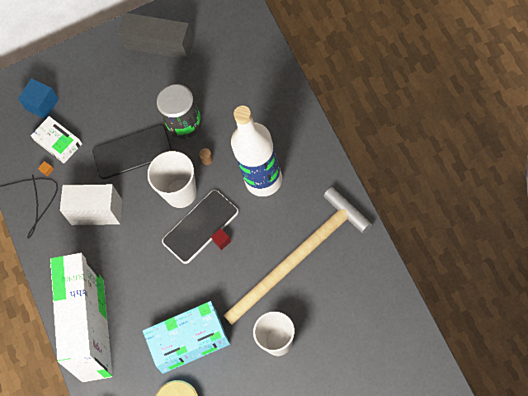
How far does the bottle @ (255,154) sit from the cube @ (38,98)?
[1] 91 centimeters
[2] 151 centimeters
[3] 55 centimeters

[3] 55 centimeters

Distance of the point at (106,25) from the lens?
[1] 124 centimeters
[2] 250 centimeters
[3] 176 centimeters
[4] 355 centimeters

[2] 250 centimeters

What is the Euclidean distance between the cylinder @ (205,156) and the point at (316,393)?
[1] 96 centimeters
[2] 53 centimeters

[2] 53 centimeters

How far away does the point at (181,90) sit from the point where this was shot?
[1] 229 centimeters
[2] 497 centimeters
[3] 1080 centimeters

[1] 229 centimeters

